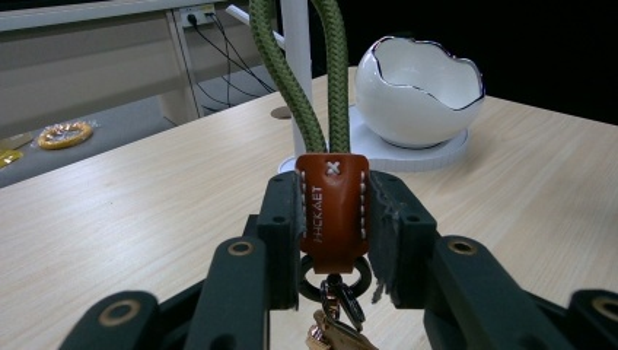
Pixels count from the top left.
Operator: where is the key at <346, 337> relative to the white egg-shaped bowl at <404, 91> in camera left/right, up/down, forward/back terms?
Robot: Left by 3.0 in, then down by 4.8 in, then back by 7.9 in
Operator: Fingers open to 10 in. Is the white egg-shaped bowl at <404, 91> narrow enough for them? (Y/N)
Robot: Y
